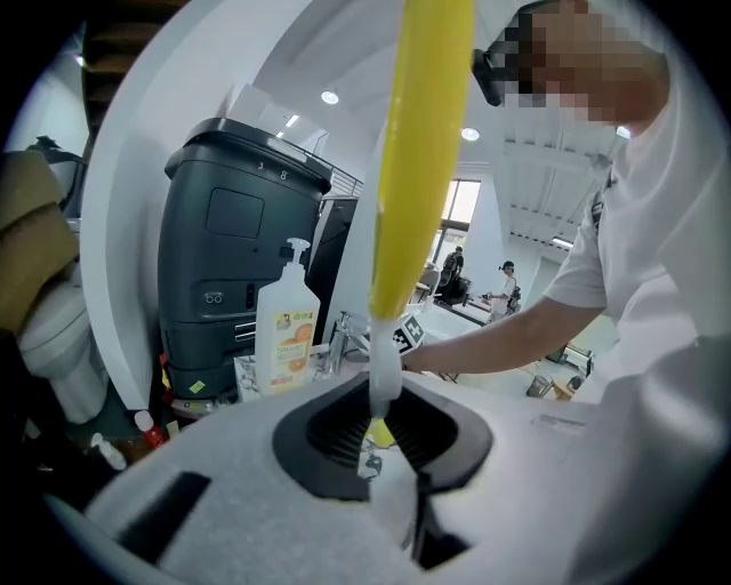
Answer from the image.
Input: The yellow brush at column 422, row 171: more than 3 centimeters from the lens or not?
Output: Yes
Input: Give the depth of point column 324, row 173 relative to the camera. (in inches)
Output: 20.8 inches
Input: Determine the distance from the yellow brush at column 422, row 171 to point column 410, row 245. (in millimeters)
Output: 26 millimeters
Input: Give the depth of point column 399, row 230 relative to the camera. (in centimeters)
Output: 6.1 centimeters
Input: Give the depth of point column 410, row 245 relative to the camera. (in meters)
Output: 0.063 meters
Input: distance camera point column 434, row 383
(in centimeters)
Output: 8.4 centimeters
